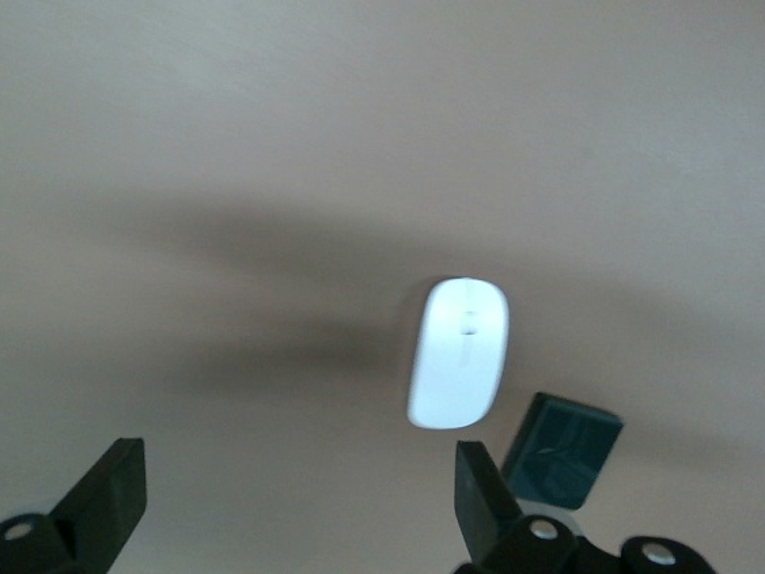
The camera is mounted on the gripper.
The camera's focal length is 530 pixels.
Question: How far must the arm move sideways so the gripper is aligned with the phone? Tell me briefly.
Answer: Best guess: 7.2 inches to the right.

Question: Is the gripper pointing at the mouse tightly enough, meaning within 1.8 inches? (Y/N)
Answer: N

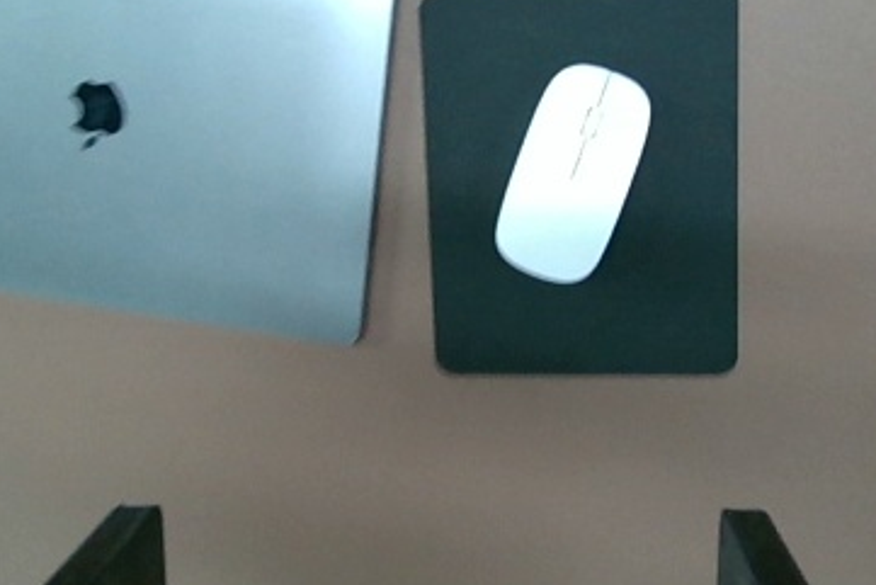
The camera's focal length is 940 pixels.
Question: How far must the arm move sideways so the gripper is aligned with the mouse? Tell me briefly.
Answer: Best guess: 1.8 inches to the right.

